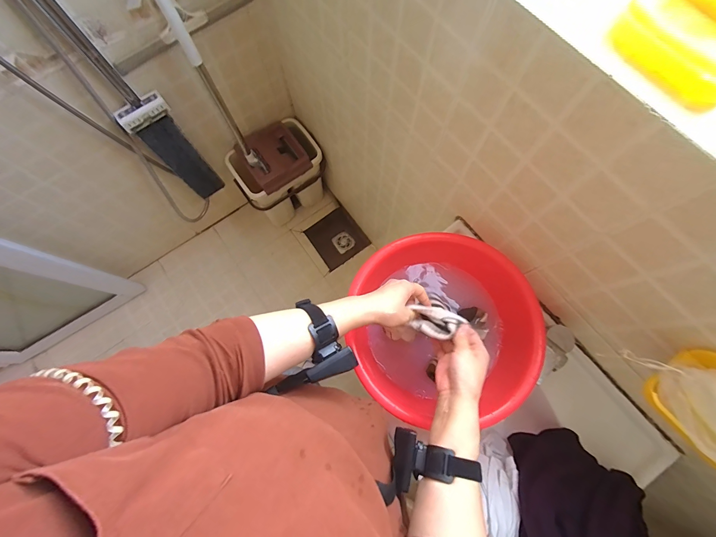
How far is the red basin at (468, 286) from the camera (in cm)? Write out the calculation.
Endpoints: (344, 337), (545, 336)
Actual size ≈ 39.0 cm
Size in the image = √((545 − 344)² + (337 − 336)²) = 201 px
Focal length ≈ 310 px
Distance = focal length × actual size / size in the image = 310 × 39.0 / 201 = 60.1 cm
